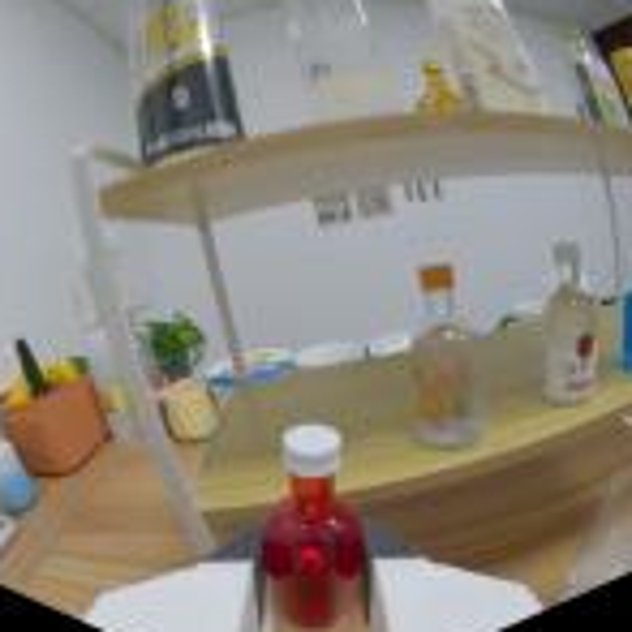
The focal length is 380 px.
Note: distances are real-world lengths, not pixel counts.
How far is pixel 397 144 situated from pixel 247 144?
0.066m

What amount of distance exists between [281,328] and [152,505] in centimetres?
162.9

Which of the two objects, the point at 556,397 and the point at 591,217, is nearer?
the point at 556,397

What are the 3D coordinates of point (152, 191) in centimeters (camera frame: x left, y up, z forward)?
(6.9, 5.5, 14.4)

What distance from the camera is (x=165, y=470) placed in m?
0.166

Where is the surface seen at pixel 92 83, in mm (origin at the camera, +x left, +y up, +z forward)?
(1090, 1197, 1342)

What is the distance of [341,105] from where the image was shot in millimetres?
156

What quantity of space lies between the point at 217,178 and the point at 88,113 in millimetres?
1789

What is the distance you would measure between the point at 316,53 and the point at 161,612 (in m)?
0.219

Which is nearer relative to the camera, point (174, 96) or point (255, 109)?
point (174, 96)

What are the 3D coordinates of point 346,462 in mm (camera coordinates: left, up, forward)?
(-17, -81, 198)

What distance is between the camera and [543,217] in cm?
193.5

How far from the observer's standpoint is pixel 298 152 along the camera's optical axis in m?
0.143

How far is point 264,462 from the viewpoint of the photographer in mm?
215

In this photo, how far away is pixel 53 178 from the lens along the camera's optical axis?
3.534ft

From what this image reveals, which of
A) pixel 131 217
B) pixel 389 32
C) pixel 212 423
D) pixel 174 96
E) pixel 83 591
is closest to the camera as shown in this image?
pixel 174 96

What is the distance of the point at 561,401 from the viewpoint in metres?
0.191

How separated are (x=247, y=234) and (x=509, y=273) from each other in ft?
4.947

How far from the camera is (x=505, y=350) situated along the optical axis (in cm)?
30.7

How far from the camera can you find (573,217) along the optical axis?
193.3 cm

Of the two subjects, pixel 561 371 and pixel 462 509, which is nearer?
pixel 561 371

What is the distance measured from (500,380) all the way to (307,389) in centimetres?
16.0

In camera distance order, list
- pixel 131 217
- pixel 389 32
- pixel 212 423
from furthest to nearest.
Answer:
pixel 389 32
pixel 212 423
pixel 131 217
